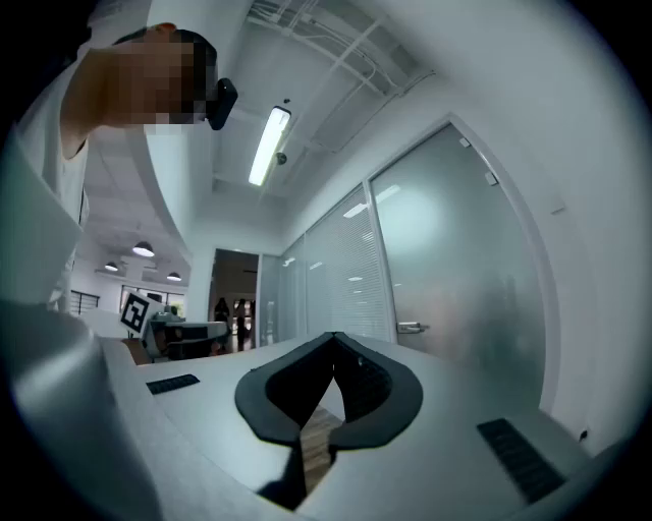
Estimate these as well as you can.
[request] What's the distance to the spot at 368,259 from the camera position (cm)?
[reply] 118.9 centimetres or so.
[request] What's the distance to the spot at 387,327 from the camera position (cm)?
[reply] 95.3 centimetres or so.
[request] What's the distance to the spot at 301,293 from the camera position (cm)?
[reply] 204.4 centimetres or so.
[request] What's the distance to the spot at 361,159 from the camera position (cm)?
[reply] 142.7 centimetres or so.
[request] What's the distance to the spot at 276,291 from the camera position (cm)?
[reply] 277.6 centimetres or so.
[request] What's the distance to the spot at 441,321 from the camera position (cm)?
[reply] 71.2 centimetres or so.
